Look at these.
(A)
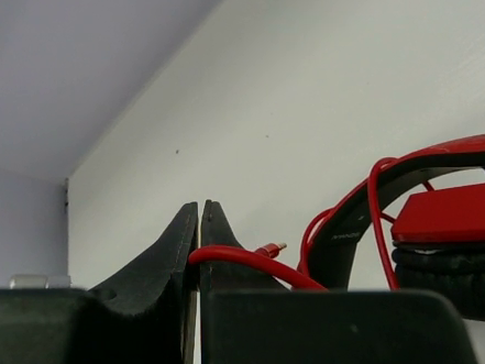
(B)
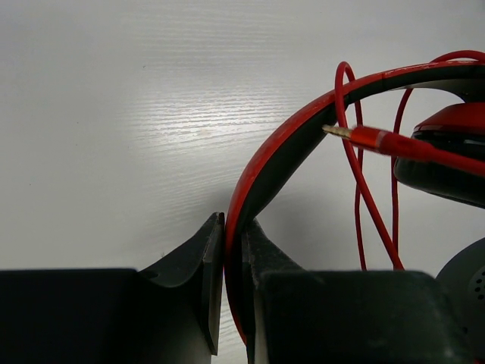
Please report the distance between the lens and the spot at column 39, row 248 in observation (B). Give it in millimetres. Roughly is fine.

194

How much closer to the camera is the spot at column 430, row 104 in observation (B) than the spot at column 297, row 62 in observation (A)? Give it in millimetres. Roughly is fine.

124

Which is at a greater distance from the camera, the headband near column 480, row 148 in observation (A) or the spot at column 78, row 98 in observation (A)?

spot at column 78, row 98 in observation (A)

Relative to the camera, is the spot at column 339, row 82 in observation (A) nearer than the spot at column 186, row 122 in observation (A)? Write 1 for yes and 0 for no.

1

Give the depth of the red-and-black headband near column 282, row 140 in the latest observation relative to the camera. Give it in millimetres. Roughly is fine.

112

